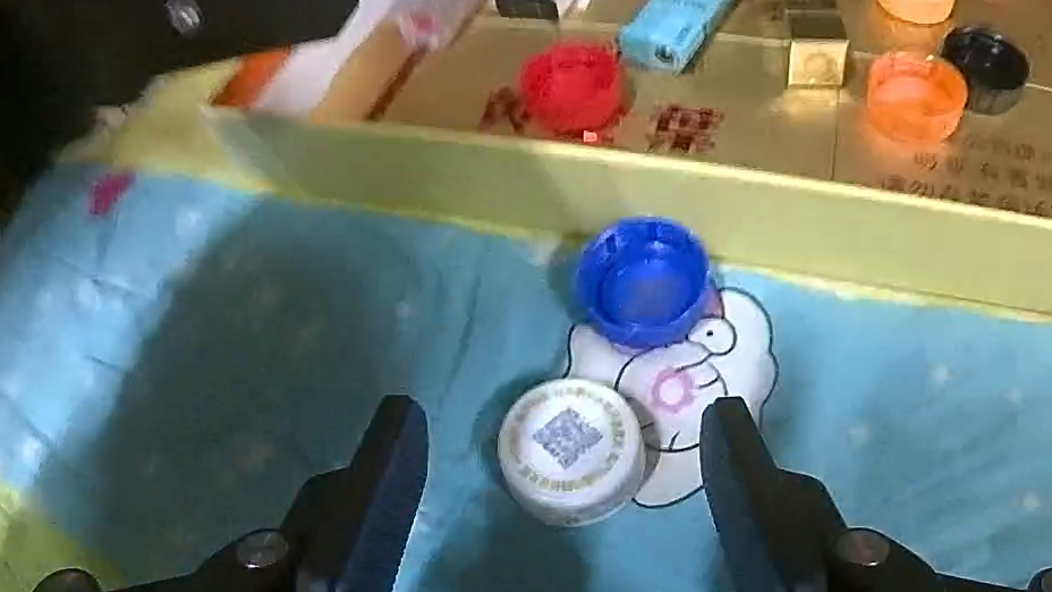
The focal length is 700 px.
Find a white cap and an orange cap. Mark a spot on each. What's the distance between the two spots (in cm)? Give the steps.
White cap: at (571, 445), depth: about 13.6 cm
Orange cap: at (911, 96), depth: about 18.5 cm
Gap across the image: about 12.9 cm
Depth gap = 18.5 - 13.6 = 4.9 cm
Straight-line distance = sqrt(gap across the image^2 + depth gap^2) = sqrt(12.9^2 + 4.9^2) = 13.8 cm
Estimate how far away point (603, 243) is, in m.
0.165
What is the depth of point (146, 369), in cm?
17.5
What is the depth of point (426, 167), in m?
0.179
